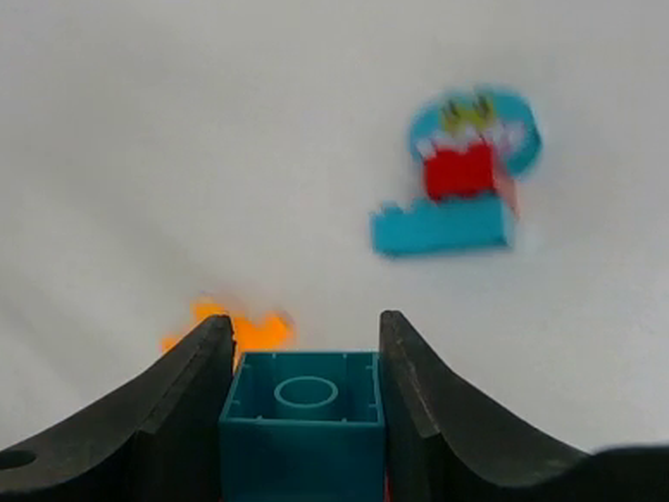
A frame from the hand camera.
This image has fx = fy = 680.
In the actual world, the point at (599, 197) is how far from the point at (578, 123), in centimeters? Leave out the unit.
4.0

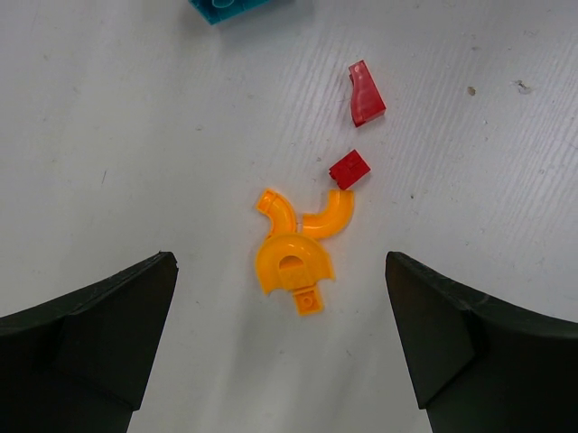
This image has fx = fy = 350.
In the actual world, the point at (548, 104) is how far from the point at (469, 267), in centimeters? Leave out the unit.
10.4

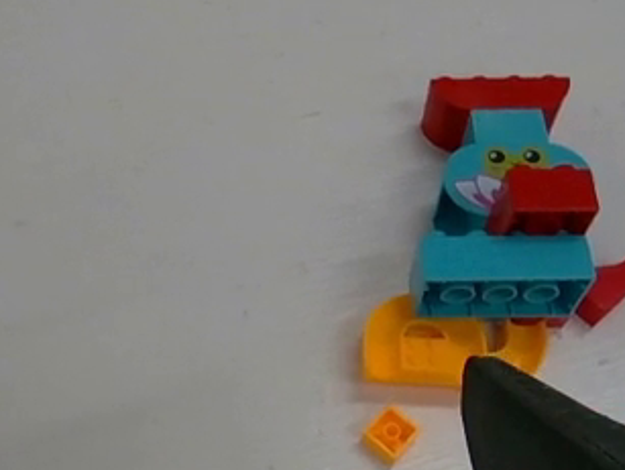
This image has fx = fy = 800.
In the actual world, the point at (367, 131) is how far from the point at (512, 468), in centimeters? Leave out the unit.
28.4

